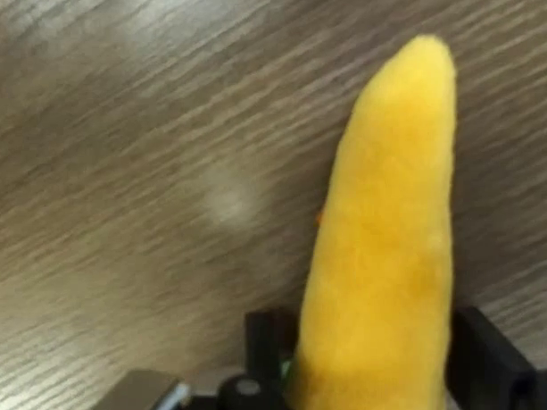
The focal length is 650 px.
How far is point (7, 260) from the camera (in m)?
0.185
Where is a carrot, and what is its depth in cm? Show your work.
Position in the image: (385, 240)
Endpoints: (312, 261), (453, 268)
Apparent size = √((453 − 312)² + (268 − 261)²) = 141 px
Real size ≈ 3.3 cm
Depth = focal length × real size ÷ apparent size = 650 × 3.3 ÷ 141 = 15.2 cm
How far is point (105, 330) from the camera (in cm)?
18.9
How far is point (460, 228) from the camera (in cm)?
16.7
